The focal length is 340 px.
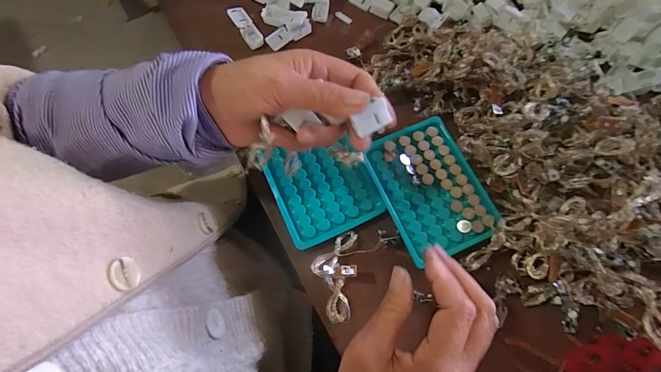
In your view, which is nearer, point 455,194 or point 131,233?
point 131,233

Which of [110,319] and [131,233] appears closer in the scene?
[110,319]

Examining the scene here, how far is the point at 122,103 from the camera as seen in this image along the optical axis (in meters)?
0.25

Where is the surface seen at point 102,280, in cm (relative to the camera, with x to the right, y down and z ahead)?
(-14.4, 6.0, 21.4)

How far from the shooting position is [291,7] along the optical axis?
41.6cm

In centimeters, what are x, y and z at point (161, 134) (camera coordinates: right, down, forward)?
(-12.8, -3.9, 25.6)

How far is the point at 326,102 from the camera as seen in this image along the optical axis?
0.23 meters

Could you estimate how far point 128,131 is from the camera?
0.863 feet

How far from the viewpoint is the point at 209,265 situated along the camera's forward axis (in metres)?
0.34

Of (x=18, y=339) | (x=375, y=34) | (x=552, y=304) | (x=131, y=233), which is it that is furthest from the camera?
(x=375, y=34)

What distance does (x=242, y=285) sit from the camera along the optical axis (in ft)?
1.18

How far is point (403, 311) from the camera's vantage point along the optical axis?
0.753 feet

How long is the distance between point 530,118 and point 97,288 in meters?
0.38

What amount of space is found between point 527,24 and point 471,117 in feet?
0.46

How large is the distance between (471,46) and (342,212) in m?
0.23

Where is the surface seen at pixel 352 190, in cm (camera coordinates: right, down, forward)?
(2.3, 0.5, 34.5)

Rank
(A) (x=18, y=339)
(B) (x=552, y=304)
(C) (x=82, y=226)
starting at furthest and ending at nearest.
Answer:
(B) (x=552, y=304) > (C) (x=82, y=226) > (A) (x=18, y=339)

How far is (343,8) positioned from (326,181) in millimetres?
233

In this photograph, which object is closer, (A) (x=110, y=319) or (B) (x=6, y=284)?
(B) (x=6, y=284)

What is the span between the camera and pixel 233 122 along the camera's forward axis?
258 mm

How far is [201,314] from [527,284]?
29.3 cm

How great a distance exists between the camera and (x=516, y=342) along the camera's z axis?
0.30m

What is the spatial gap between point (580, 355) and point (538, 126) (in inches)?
8.18
